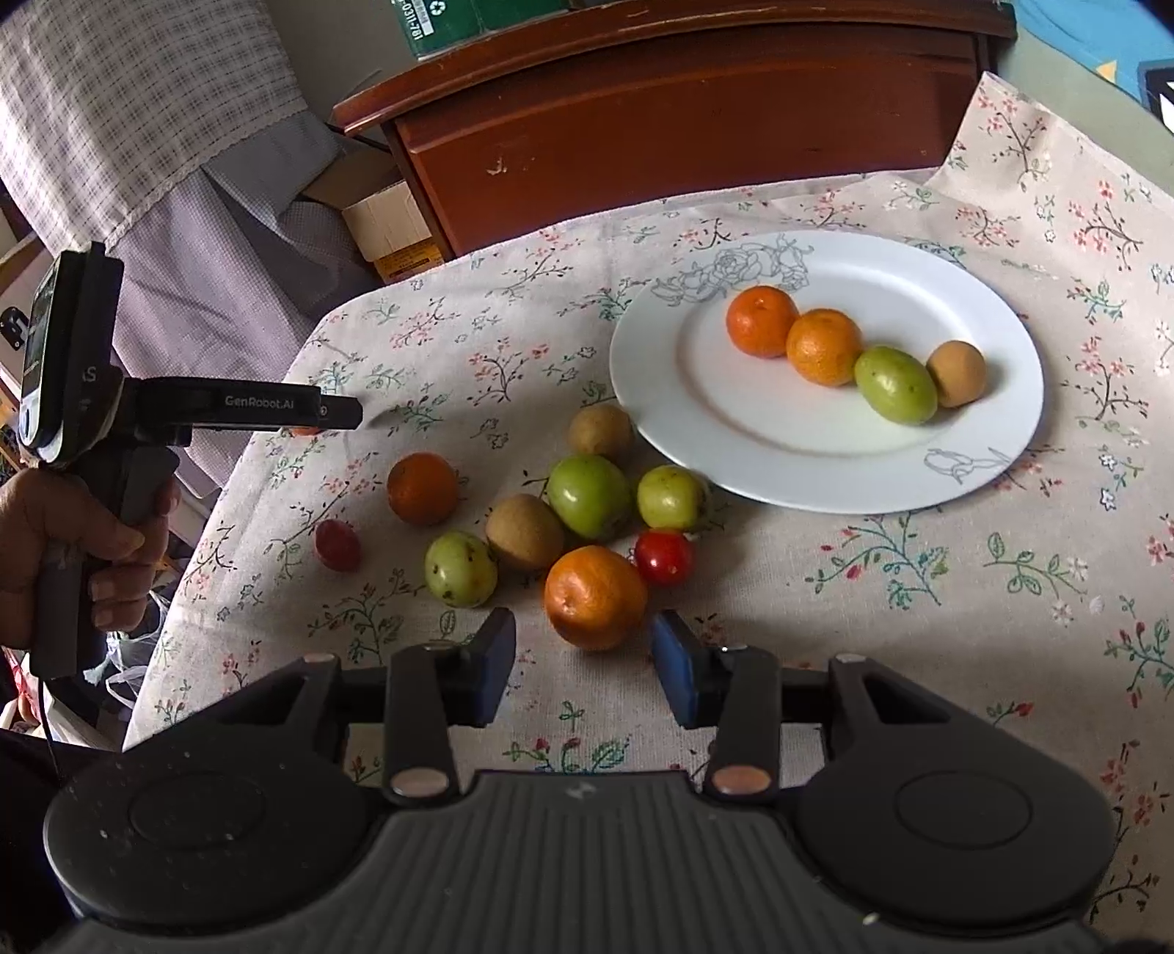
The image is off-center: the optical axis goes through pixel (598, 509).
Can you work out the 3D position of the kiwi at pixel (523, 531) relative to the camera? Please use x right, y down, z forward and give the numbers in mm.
-20, 13, 193
